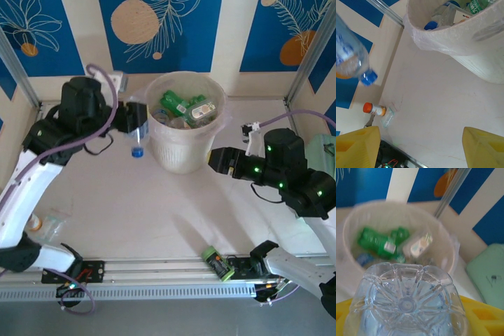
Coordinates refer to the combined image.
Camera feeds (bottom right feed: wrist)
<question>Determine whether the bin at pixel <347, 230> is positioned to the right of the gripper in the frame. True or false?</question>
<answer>false</answer>
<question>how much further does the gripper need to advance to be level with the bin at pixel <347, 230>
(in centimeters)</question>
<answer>around 20.6 centimeters</answer>
